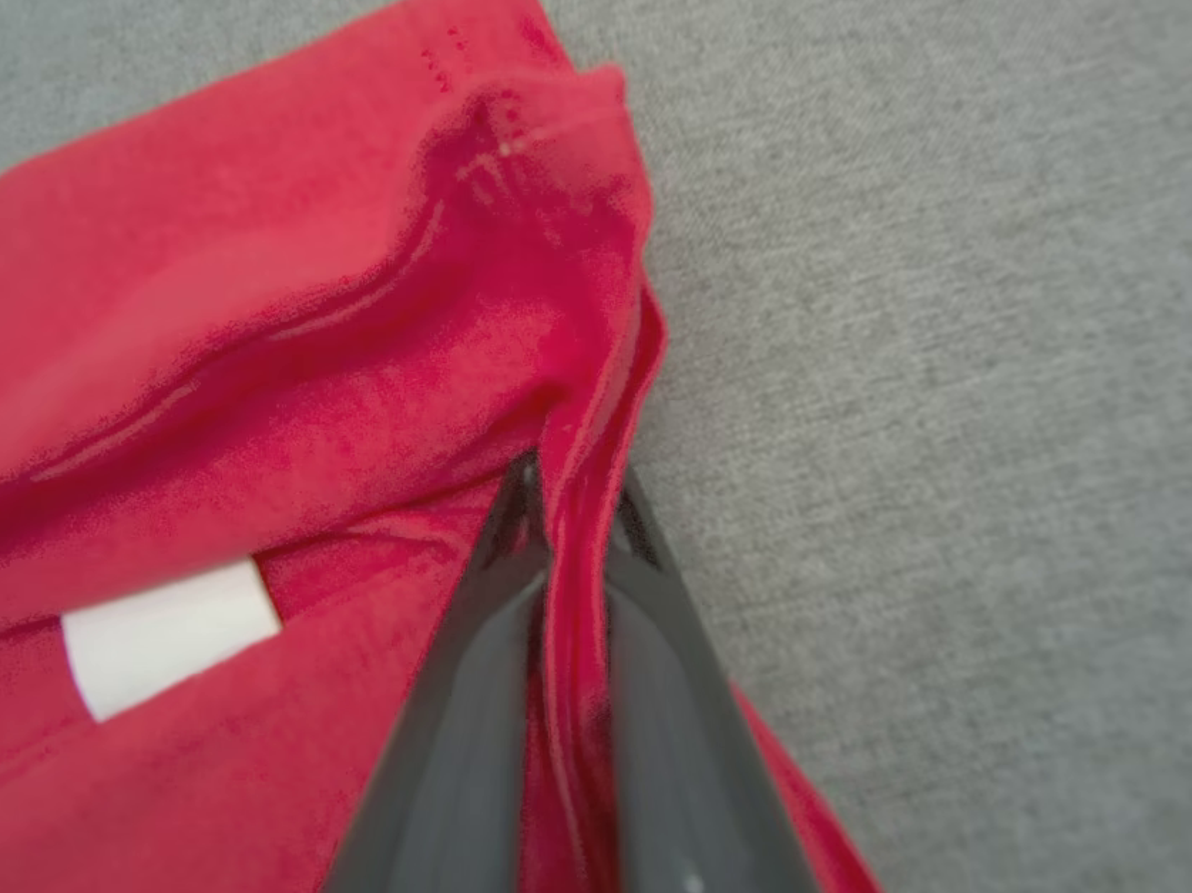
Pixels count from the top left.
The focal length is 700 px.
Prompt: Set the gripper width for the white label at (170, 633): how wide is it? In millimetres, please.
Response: 13 millimetres

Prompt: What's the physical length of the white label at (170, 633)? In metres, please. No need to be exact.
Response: 0.03 metres

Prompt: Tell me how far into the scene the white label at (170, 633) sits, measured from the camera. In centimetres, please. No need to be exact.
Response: 9 centimetres

